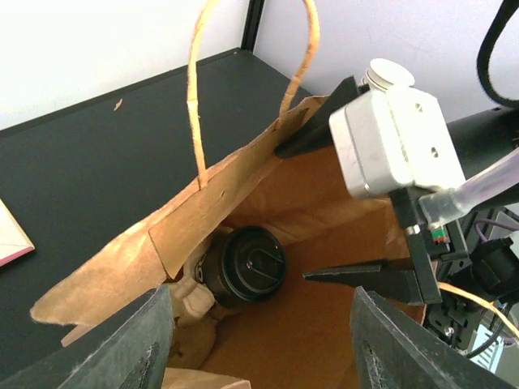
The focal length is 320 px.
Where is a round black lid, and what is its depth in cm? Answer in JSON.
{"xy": [253, 254], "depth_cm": 36.8}
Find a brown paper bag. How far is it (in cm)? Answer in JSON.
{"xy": [289, 340], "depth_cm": 29.1}
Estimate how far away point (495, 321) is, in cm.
52.1
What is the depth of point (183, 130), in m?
0.643
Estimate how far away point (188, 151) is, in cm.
61.3
